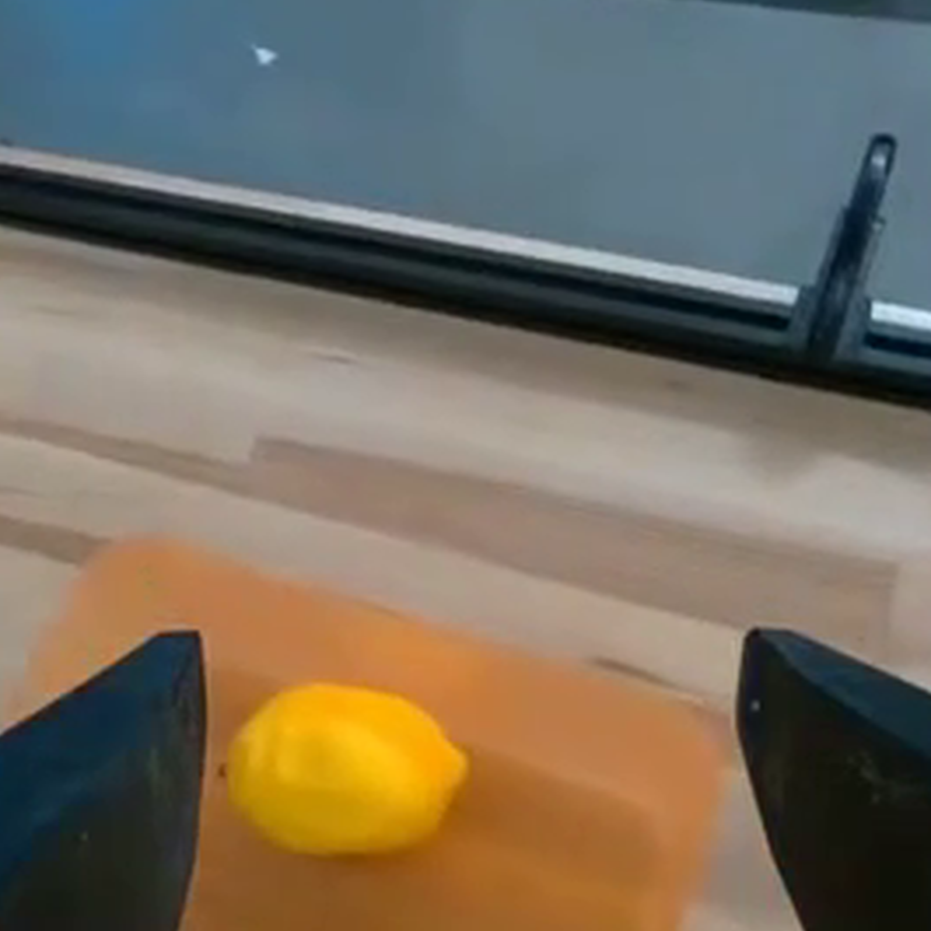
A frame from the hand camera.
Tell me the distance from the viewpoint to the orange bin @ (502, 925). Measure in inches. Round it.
13

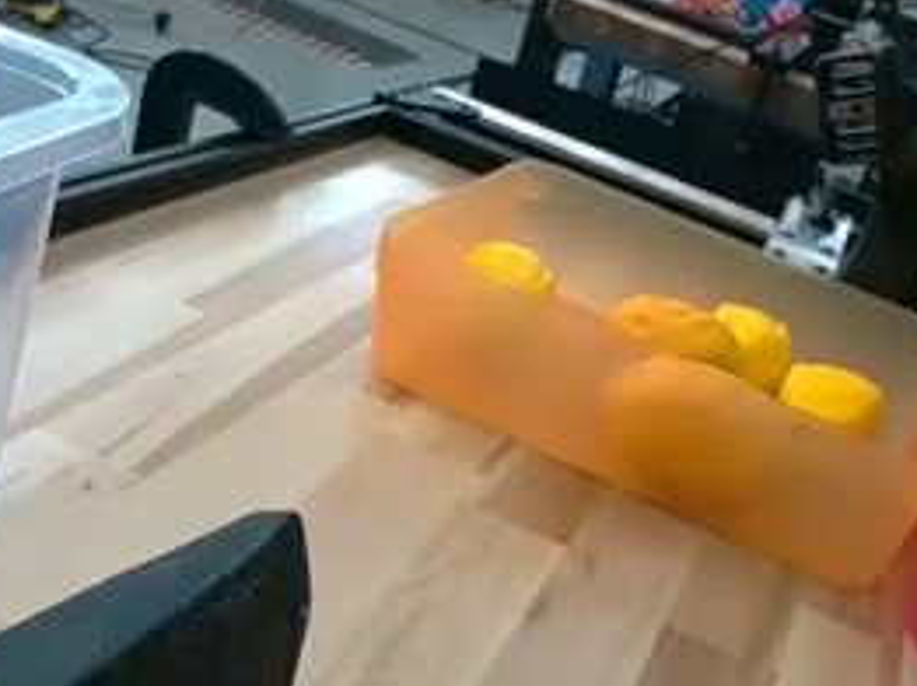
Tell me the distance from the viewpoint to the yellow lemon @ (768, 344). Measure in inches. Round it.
22

